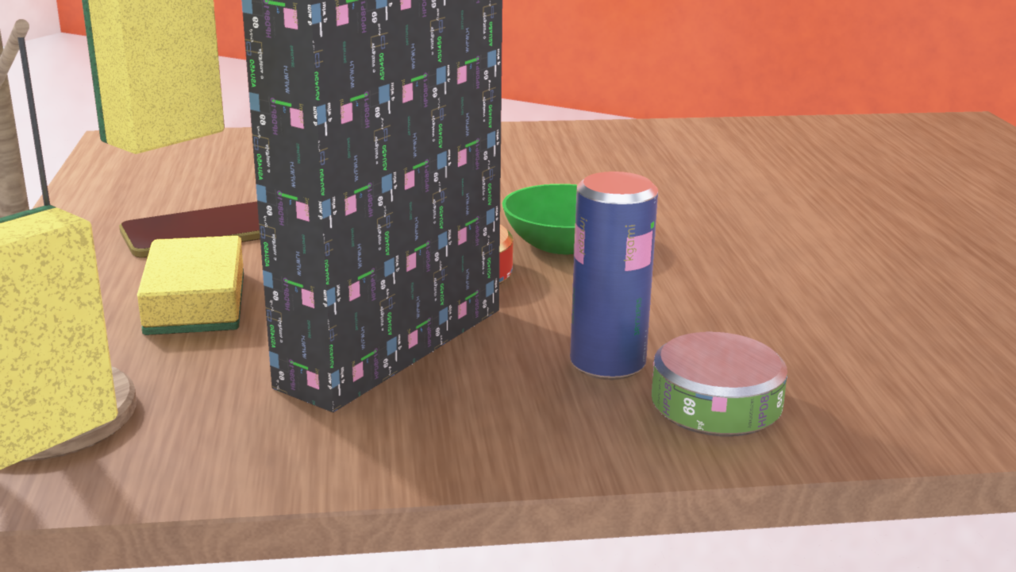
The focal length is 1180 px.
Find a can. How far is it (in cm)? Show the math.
Pixel: (613, 274)
Opposite edges: (609, 379), (618, 171)
Apparent size = sqrt((618 - 609)^2 + (379 - 171)^2) = 208 px
True size: about 14.0 cm
Distance from the camera = focal length * true size / apparent size = 1180 * 14.0 / 208 = 79.4 cm
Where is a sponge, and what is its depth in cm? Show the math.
Pixel: (192, 286)
Opposite edges: (139, 288), (242, 282)
Apparent size = sqrt((242 - 139)^2 + (288 - 282)^2) = 103 px
True size: about 7.3 cm
Distance from the camera = focal length * true size / apparent size = 1180 * 7.3 / 103 = 83.6 cm
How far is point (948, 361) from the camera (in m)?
0.837
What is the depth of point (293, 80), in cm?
67.9
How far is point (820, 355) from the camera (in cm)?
84.2
